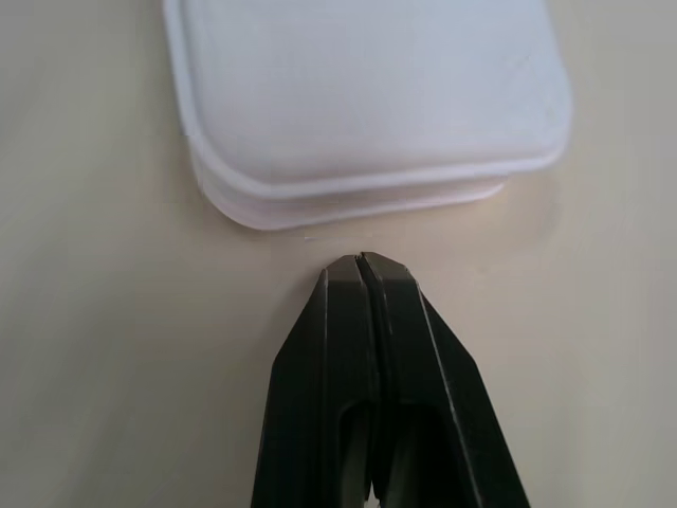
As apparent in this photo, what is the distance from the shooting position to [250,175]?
0.077 metres

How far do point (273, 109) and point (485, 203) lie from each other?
2.52 inches

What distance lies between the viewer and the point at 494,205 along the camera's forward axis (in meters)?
0.113

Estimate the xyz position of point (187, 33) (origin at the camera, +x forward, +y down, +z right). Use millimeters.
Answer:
(80, -43, -28)

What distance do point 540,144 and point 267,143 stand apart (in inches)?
2.42

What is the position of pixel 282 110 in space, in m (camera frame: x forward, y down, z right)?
(0.079, -0.027, -0.010)

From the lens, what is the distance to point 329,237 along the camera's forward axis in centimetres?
9.6

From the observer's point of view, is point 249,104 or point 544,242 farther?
point 544,242

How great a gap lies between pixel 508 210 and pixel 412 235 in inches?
1.20

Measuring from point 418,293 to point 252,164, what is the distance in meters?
0.038

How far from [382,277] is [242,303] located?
3.6 centimetres

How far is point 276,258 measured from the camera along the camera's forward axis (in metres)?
0.097

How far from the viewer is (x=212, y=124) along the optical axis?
77mm

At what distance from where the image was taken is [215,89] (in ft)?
0.255

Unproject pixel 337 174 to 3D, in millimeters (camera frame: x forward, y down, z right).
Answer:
(81, -15, 1)

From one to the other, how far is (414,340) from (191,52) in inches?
2.64

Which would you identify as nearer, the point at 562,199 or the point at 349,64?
the point at 349,64

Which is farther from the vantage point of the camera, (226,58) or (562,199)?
(562,199)

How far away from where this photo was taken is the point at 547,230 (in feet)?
0.378

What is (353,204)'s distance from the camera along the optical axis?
94 mm

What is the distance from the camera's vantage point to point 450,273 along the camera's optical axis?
106mm
